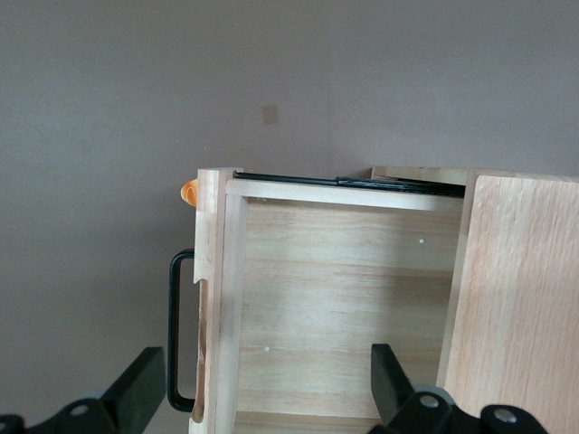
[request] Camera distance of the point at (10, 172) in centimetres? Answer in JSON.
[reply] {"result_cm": 57.1}
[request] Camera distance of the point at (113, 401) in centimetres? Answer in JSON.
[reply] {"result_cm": 11.1}
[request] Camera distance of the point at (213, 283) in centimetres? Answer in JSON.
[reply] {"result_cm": 28.5}
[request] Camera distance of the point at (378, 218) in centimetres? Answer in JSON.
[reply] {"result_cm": 38.1}
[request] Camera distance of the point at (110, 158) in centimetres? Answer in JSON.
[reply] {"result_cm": 57.1}
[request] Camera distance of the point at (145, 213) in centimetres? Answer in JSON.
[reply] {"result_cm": 58.6}
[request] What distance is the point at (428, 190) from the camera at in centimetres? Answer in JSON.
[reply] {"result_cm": 33.2}
